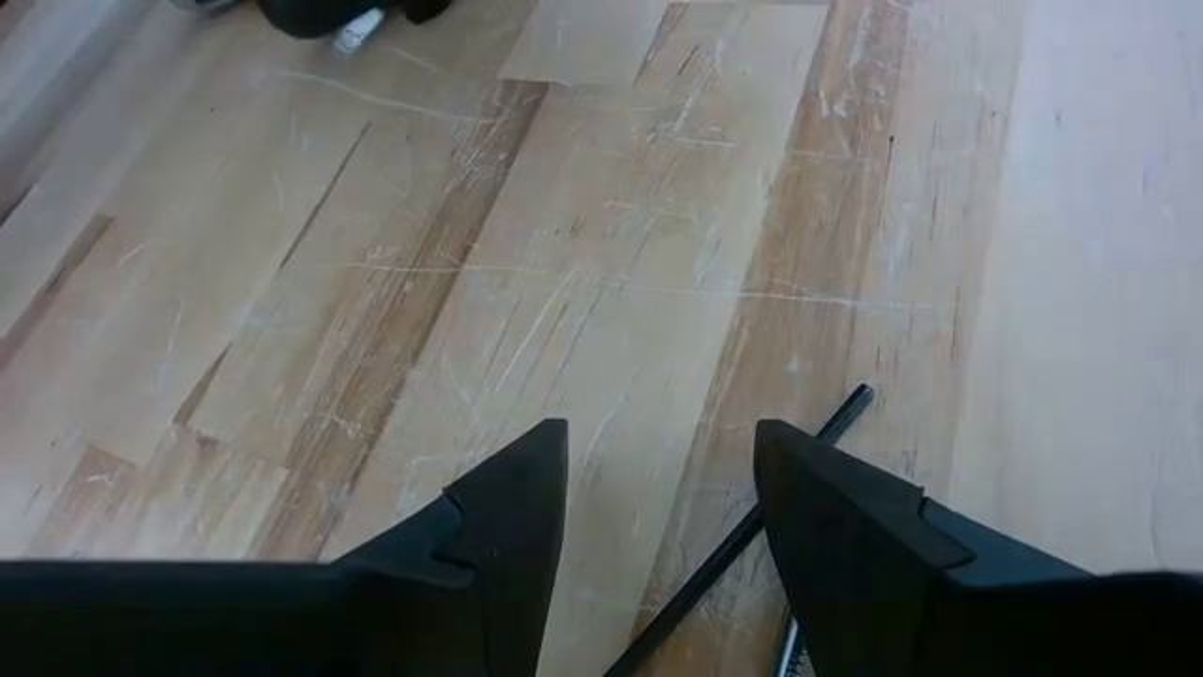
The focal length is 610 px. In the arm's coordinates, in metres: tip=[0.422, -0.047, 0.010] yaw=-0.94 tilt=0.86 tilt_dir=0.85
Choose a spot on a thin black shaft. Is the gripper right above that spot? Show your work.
Thin black shaft: at (749, 527)
Going straight down, the gripper lands at: (673, 468)
Gap right in the image ~ 0.014 m
Gap up in the image ~ -0.011 m
Image right, in the arm's axes = (cos(yaw), sin(yaw)) = (cos(-0.94), sin(-0.94)) = (0.590, -0.808)
Image up, in the arm's axes = (-sin(yaw), cos(yaw)) = (0.808, 0.590)
Move = gap right * image right + gap up * image up = 0.014 * (0.590, -0.808) + (-0.011) * (0.808, 0.590) = (-0.001, -0.018) m
New position = tip + move = (0.422, -0.047) + (-0.001, -0.018) = (0.421, -0.065) m
Length of the move = sqrt((-0.001)**2 + (-0.018)**2) = 0.018 m
Lined up (within 0.02 m)? 0.018 < 0.02, so yes
